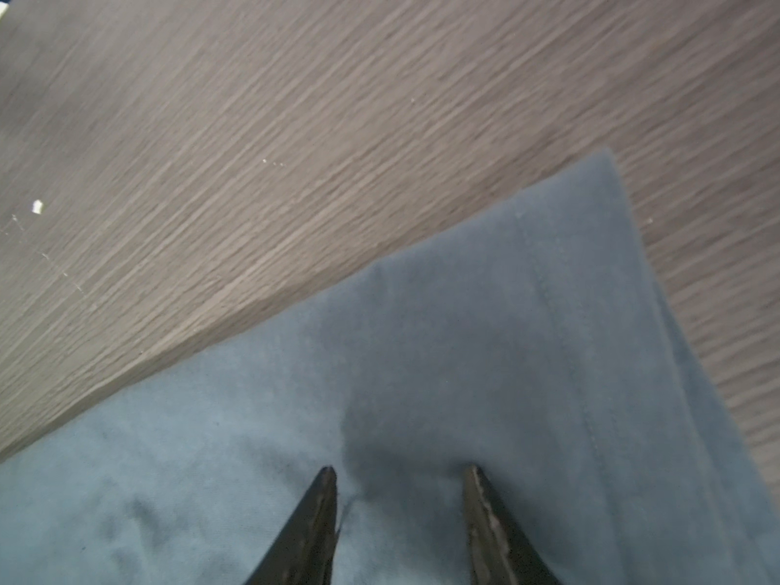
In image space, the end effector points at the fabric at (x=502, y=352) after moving up.
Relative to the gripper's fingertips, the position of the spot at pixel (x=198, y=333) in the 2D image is higher.
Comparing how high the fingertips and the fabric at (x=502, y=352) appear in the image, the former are lower.
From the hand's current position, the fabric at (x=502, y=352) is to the right.
